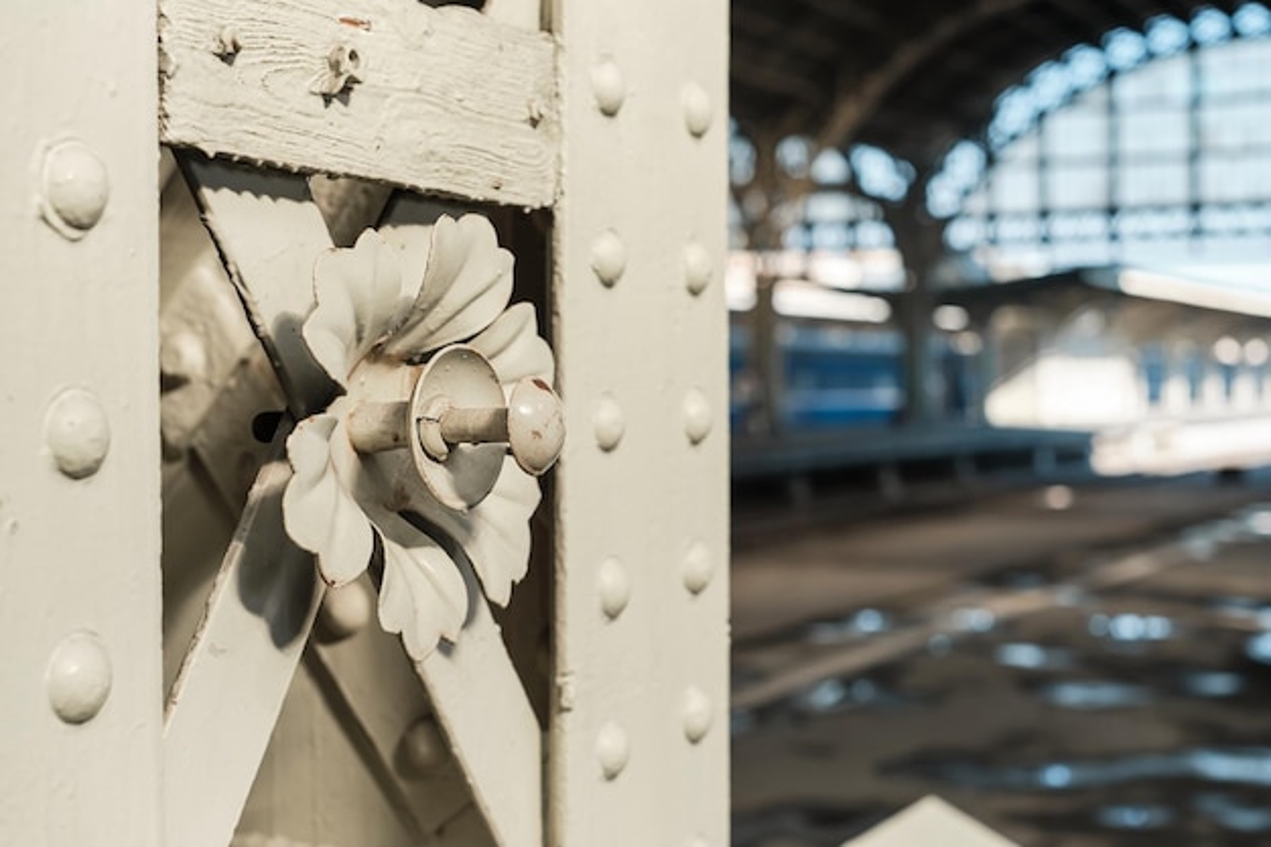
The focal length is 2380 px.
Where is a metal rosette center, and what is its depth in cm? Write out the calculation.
Location: (425, 421)
Opposite edges: (453, 346), (457, 510)
Span in pixels = sqrt((457 - 453)^2 + (510 - 346)^2) = 164 px
True span ≈ 6.5 cm
Depth = focal length * true span / span in pixels = 2380 * 6.5 / 164 = 94.3 cm
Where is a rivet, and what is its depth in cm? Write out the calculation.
Location: (74, 189)
Opposite edges: (72, 141), (74, 240)
Span in pixels = sqrt((74 - 72)^2 + (240 - 141)^2) = 99 px
True span ≈ 3.4 cm
Depth = focal length * true span / span in pixels = 2380 * 3.4 / 99 = 81.7 cm
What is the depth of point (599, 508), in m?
1.057
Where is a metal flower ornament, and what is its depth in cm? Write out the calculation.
Location: (425, 423)
Opposite edges: (417, 659), (429, 228)
Span in pixels = sqrt((429 - 417)^2 + (659 - 228)^2) = 431 px
True span ≈ 16.8 cm
Depth = focal length * true span / span in pixels = 2380 * 16.8 / 431 = 92.8 cm
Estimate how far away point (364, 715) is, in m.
1.158
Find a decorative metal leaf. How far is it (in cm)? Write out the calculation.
Location: (323, 504)
Opposite edges: (301, 421), (344, 583)
Span in pixels = sqrt((344 - 301)^2 + (583 - 421)^2) = 168 px
True span ≈ 6.2 cm
Depth = focal length * true span / span in pixels = 2380 * 6.2 / 168 = 87.8 cm
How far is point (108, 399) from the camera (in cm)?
83.8
